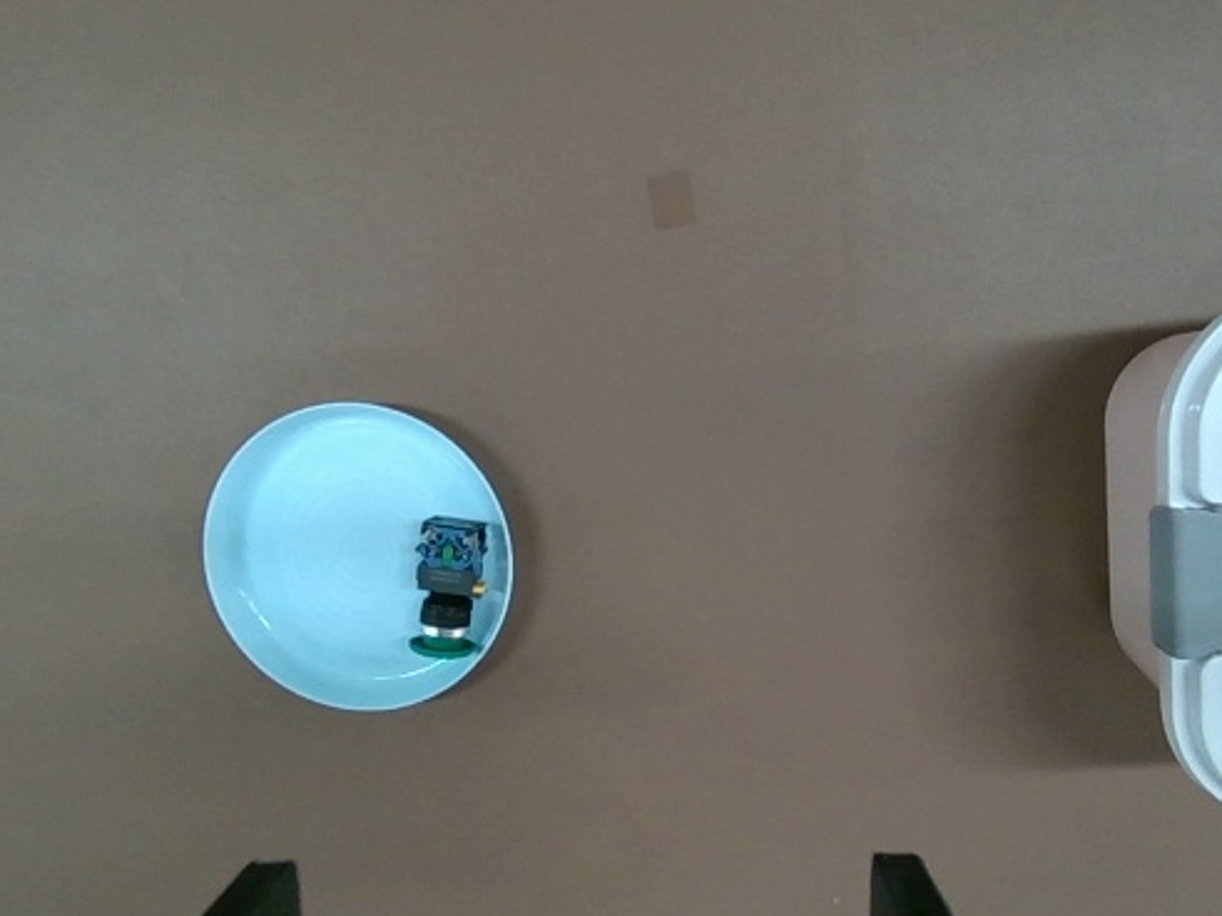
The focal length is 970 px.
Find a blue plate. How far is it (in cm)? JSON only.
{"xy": [322, 501], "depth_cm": 57.3}
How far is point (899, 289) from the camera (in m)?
0.534
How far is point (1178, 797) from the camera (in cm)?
57.0
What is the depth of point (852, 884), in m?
0.594
